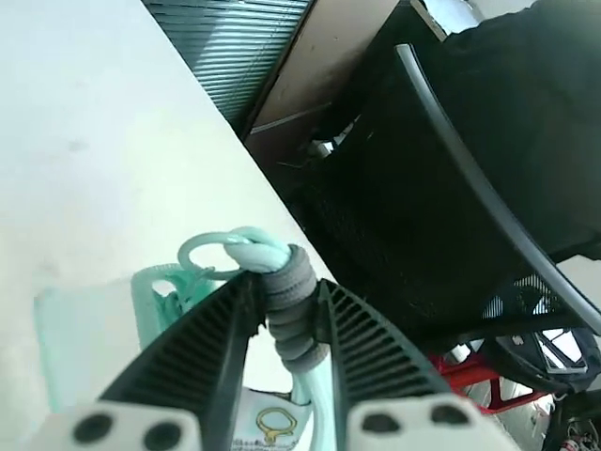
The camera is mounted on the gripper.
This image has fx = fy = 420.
The camera sees the black chair at (451, 188) at a depth of 65.4 cm.
Between pixel (161, 246) and pixel (446, 160), the distance is 42.7 cm.
Relative to the camera, pixel (161, 246) sits at a depth of 46.3 cm.
The range from the camera to pixel (541, 177) is 62.8 cm.
Comparing how far pixel (307, 47) and pixel (446, 160) are from the camera, the farther is pixel (307, 47).
Pixel (188, 30) is at a depth of 87.7 cm.
Pixel (238, 106) is at a depth of 124.6 cm.
Pixel (573, 209) lies at roughly 61.8 cm from the camera.
